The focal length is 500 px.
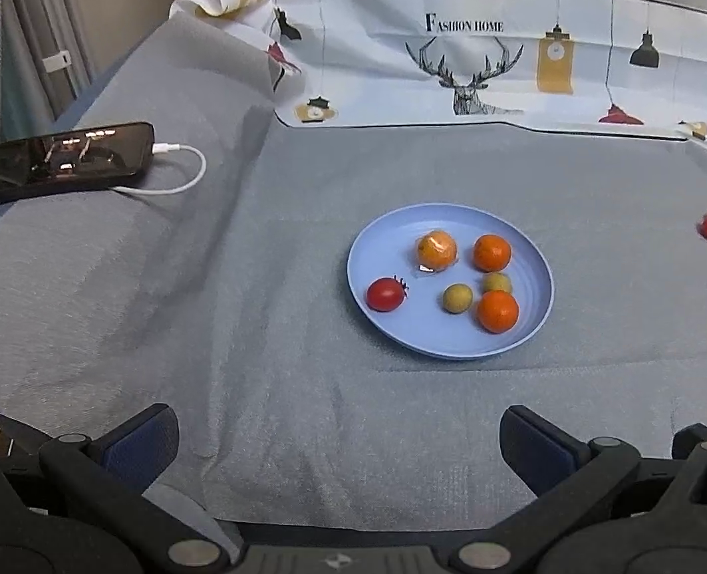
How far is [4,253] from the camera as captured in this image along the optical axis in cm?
28.4

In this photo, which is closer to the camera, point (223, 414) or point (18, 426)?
point (18, 426)

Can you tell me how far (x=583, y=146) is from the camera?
0.629 m

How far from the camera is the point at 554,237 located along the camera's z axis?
518mm

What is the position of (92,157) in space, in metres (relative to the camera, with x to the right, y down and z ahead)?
(-0.208, -0.104, 0.346)

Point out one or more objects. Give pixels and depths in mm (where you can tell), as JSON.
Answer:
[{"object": "black phone", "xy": [64, 161], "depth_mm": 340}, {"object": "red tomato", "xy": [385, 294], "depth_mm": 437}, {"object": "white cable", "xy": [203, 167]}, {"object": "light blue plate", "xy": [397, 334], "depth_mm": 431}, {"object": "printed paper sheet", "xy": [557, 65], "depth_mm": 697}]

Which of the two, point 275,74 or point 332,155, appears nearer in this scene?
point 275,74

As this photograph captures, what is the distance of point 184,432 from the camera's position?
34.0 centimetres

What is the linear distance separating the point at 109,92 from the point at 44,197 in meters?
0.154

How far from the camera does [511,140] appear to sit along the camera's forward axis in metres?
0.637

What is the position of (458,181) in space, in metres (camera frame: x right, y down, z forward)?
(0.128, -0.129, 0.586)

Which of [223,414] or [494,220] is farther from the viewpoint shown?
[494,220]

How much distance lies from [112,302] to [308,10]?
1.830 ft

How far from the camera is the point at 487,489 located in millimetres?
341

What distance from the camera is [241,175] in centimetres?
53.5

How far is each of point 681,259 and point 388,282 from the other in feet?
1.183

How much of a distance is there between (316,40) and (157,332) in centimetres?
53.5

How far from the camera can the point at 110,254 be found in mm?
314
